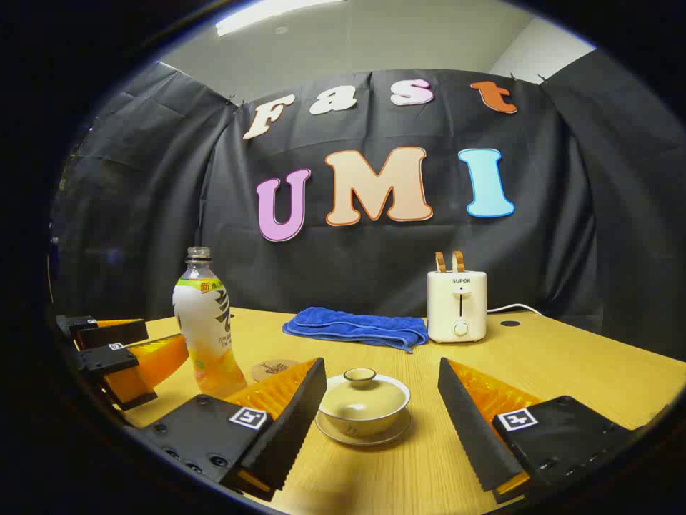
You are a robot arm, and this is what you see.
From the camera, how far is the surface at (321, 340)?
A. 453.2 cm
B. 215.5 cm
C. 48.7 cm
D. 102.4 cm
C. 48.7 cm
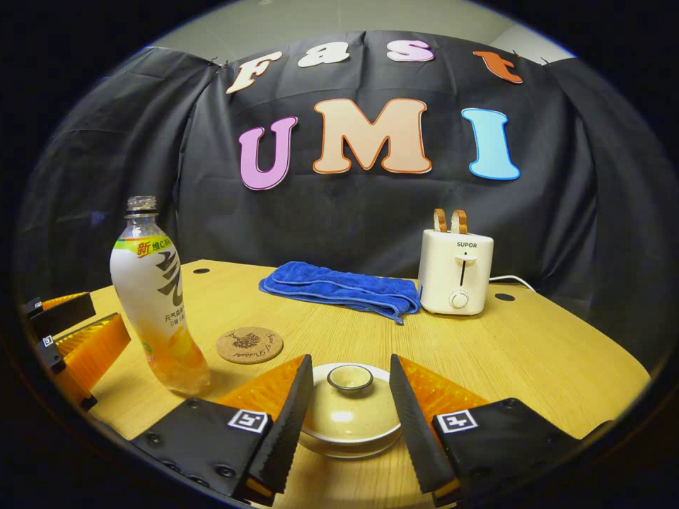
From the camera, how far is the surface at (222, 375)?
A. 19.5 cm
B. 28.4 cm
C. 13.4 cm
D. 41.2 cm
A. 19.5 cm
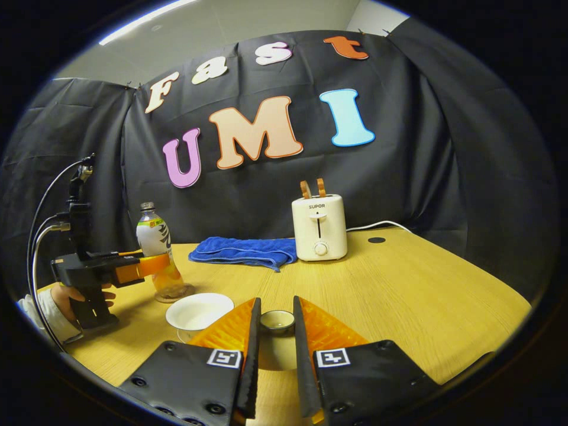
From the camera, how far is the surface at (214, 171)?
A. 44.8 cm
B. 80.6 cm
B. 80.6 cm
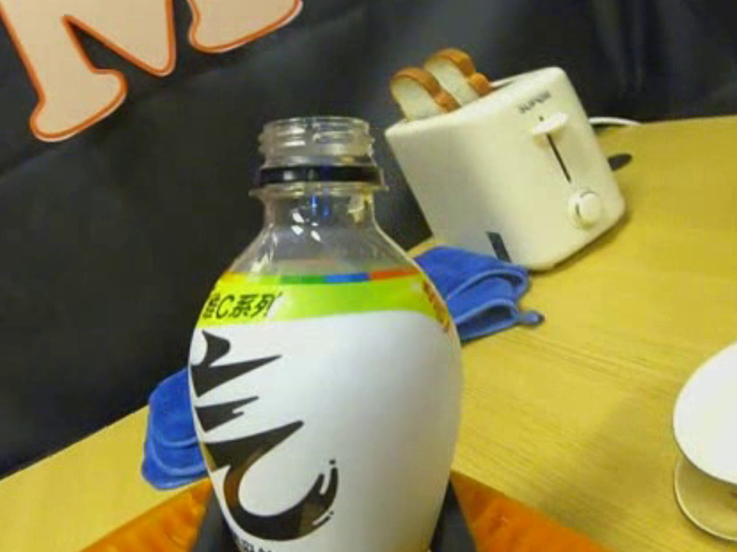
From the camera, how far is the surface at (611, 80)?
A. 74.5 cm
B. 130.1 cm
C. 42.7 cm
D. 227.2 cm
A. 74.5 cm
